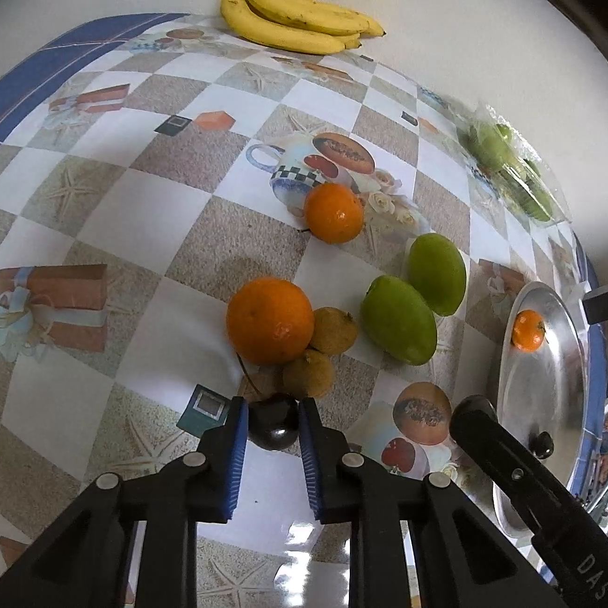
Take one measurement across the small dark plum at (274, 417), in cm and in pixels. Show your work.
True size ≈ 2.7 cm
Endpoints: (274, 394), (274, 450)
Apparent size = 450 - 394 = 56 px
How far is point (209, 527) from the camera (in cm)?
12.4
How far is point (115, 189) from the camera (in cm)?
15.2
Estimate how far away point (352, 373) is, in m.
0.157
